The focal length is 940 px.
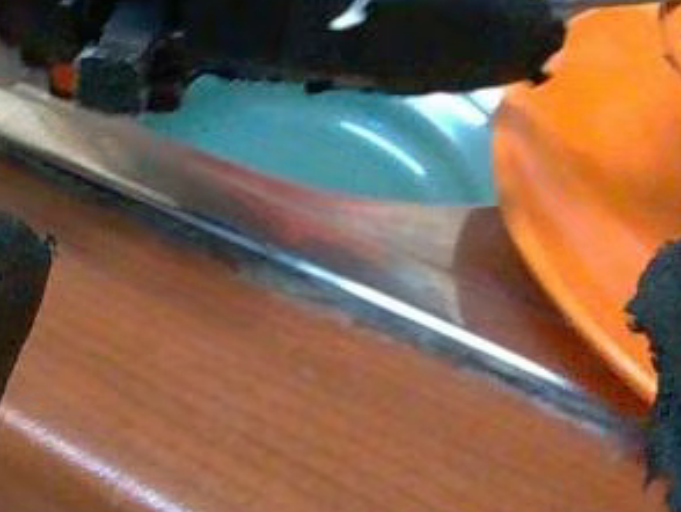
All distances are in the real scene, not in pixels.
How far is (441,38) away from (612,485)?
0.297 ft

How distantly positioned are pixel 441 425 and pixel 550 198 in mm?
67

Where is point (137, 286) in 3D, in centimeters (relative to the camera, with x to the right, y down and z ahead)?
(-4.6, 0.7, 20.8)

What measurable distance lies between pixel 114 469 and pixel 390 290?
0.07 metres

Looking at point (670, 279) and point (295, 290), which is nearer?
point (670, 279)

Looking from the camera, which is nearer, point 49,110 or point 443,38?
point 443,38

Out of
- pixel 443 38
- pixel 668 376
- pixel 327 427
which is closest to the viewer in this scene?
pixel 668 376

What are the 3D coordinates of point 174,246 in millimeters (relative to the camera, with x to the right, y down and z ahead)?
(-40, -2, 220)

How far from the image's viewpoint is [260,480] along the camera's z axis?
17.5cm

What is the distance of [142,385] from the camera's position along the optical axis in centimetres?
18.7

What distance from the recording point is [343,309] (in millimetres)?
210

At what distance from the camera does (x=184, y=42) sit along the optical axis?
0.17m

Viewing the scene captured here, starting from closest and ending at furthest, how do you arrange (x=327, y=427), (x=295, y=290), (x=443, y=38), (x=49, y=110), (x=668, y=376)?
(x=668, y=376), (x=443, y=38), (x=327, y=427), (x=295, y=290), (x=49, y=110)

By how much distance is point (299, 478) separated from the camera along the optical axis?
0.579 ft

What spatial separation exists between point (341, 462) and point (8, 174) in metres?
0.12

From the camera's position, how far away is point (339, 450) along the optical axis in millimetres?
182

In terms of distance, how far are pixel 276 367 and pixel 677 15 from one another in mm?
111

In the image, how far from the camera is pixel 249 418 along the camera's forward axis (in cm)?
18.5

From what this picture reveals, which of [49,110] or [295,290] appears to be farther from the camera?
[49,110]

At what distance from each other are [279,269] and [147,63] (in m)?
0.06

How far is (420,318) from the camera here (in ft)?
0.68

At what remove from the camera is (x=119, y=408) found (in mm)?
182

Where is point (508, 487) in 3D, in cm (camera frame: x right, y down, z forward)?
(3.1, 4.3, 18.2)
